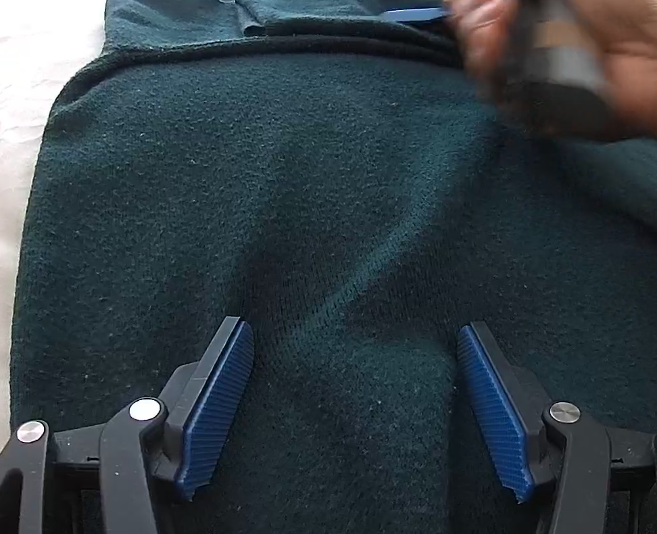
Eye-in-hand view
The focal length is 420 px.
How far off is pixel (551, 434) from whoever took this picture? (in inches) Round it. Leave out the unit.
3
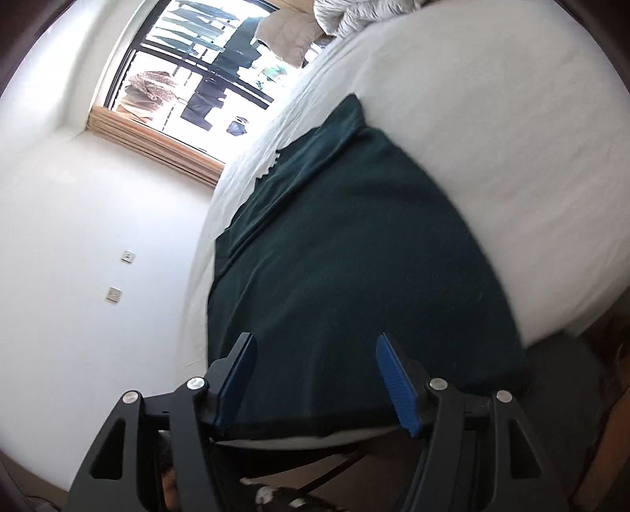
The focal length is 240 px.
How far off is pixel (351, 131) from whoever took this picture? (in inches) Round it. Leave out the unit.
11
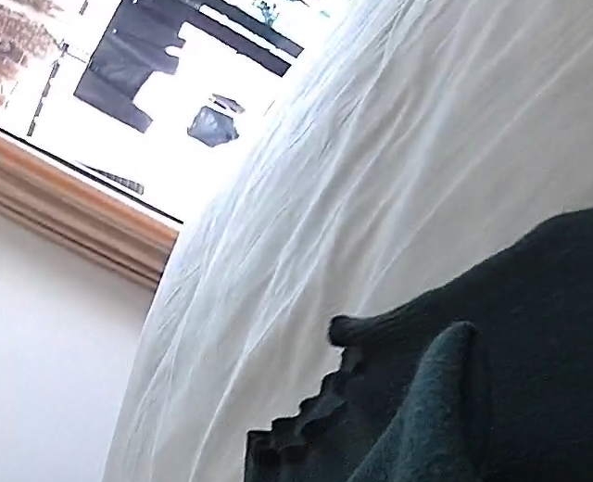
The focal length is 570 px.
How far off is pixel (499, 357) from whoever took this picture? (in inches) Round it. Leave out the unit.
7
